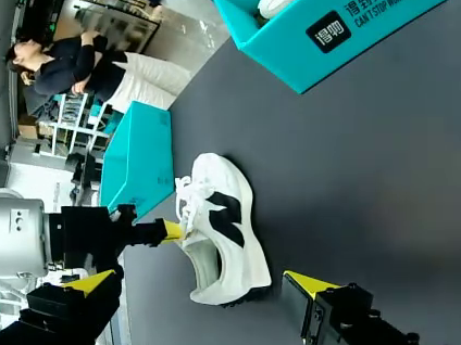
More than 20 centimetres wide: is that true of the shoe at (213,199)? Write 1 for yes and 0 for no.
0
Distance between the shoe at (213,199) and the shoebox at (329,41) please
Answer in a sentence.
I'd say 30.8 centimetres.
